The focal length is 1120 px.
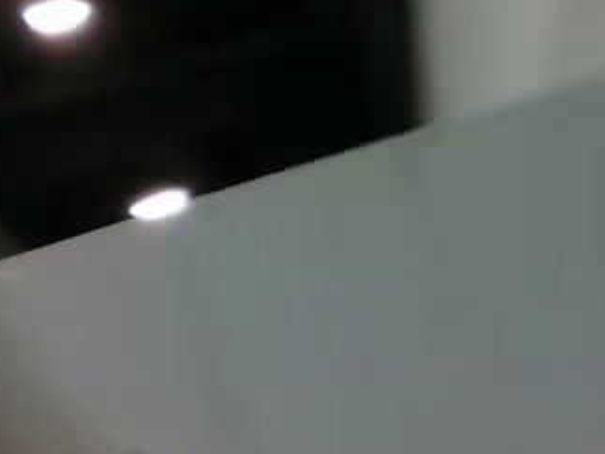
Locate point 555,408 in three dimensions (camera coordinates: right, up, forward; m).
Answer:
(0.306, -0.221, 1.343)

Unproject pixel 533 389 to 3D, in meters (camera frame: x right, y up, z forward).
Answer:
(0.281, -0.200, 1.356)

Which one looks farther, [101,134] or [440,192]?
[101,134]

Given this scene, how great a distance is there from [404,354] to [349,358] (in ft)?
0.238

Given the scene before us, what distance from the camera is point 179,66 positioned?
4795 millimetres

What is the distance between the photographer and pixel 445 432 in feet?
4.511

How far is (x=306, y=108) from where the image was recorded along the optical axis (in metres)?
4.961

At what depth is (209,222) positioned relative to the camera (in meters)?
1.526

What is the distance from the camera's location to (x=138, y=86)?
4.884 metres

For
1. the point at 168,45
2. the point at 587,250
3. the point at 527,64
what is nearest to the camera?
the point at 587,250

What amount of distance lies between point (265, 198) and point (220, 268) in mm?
111

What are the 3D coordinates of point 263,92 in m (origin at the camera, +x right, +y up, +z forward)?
(-0.168, 0.588, 4.956)

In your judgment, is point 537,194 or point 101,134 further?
point 101,134

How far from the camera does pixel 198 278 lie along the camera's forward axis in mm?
1511

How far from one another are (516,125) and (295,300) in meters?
0.366

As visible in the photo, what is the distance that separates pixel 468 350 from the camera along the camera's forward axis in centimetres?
138.9

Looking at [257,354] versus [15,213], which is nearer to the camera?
[257,354]

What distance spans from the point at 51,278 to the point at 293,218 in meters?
0.341

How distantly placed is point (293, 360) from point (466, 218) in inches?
11.30

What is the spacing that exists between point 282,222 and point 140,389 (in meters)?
0.285

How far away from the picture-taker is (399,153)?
1477 millimetres

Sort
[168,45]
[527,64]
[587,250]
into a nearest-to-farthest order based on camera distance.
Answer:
[587,250] → [527,64] → [168,45]

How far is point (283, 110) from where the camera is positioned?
497.5 cm
